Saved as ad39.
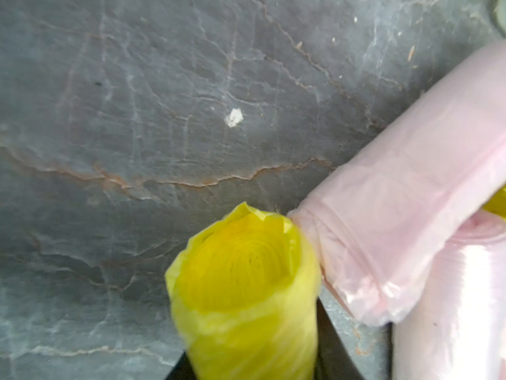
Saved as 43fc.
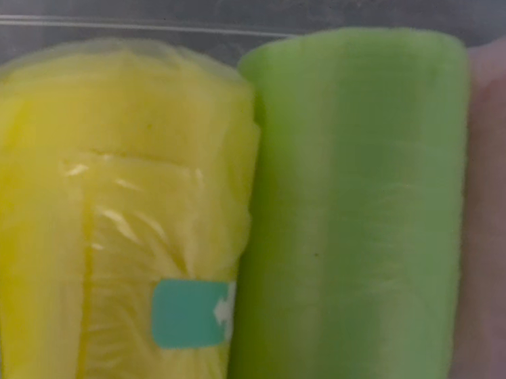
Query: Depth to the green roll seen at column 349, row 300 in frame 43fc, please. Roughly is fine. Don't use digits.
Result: ten centimetres
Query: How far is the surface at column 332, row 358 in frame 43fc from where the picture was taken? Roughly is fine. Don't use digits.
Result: ten centimetres
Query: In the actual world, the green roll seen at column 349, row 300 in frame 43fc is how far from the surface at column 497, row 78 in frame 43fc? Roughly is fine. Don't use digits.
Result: five centimetres
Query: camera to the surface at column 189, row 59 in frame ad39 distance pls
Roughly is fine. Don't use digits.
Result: nine centimetres
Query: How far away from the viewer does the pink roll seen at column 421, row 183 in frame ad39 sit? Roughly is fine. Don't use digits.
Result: seven centimetres
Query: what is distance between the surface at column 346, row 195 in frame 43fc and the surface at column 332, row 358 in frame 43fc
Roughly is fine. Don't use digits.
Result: three centimetres
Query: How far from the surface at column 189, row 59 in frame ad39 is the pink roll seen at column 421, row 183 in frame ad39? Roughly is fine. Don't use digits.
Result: ten centimetres
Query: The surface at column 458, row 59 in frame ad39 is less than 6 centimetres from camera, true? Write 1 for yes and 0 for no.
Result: 0
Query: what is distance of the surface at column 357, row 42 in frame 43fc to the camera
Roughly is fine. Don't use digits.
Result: ten centimetres
